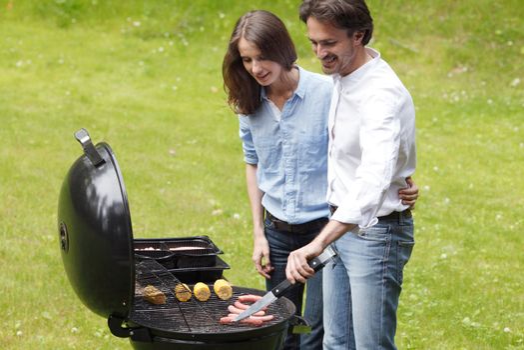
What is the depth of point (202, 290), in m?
3.799
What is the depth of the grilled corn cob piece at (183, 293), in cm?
375.8
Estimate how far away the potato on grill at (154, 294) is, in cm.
367.4
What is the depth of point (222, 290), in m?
3.842
